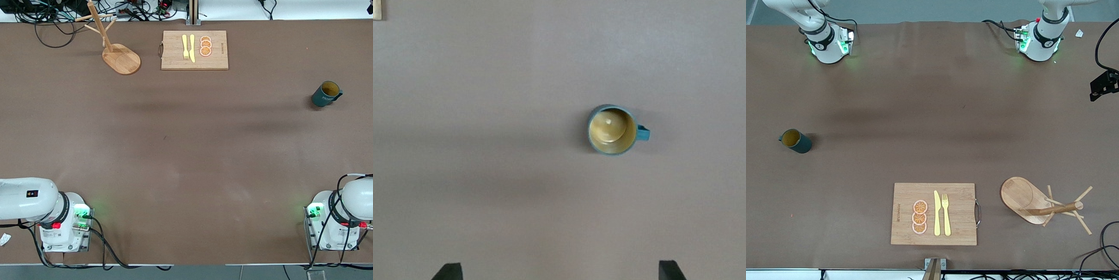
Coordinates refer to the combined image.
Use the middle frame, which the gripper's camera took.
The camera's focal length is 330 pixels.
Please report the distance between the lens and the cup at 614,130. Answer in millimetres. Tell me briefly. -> Approximately 619mm.
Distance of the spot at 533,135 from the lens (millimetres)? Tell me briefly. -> I'd say 645mm.
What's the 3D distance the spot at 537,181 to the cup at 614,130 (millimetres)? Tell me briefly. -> It's about 181mm.
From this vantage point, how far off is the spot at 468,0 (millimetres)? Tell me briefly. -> The depth is 612mm.
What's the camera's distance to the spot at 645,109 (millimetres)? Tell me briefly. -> Approximately 619mm.
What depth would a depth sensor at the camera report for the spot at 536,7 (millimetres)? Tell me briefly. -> Estimated at 604mm.
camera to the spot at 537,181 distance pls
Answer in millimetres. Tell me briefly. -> The camera is 660mm from the spot at 537,181.
